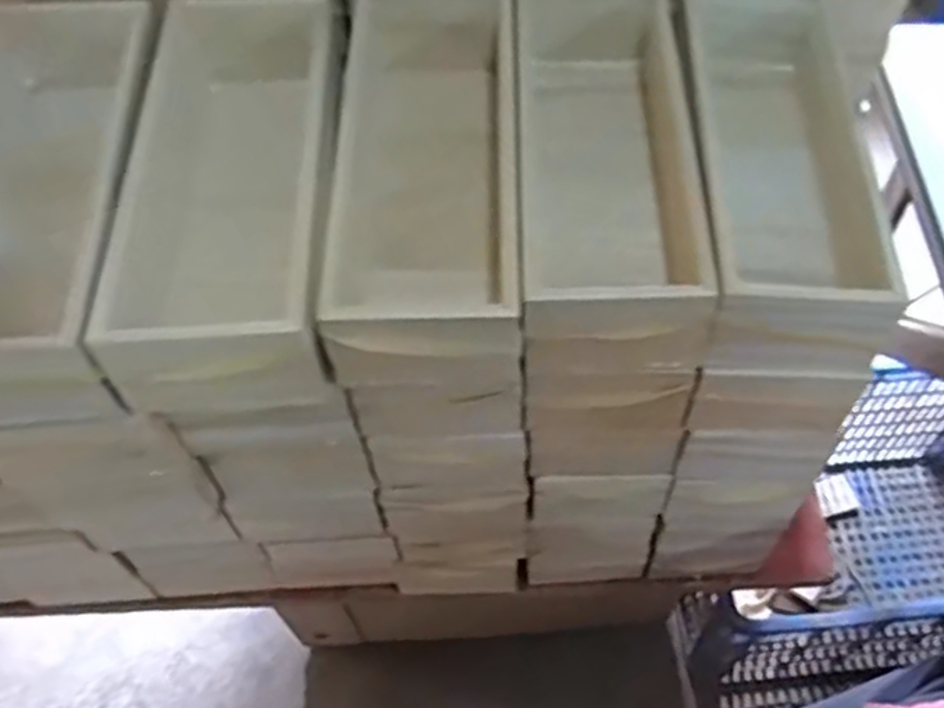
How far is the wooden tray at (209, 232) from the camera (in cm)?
50.4
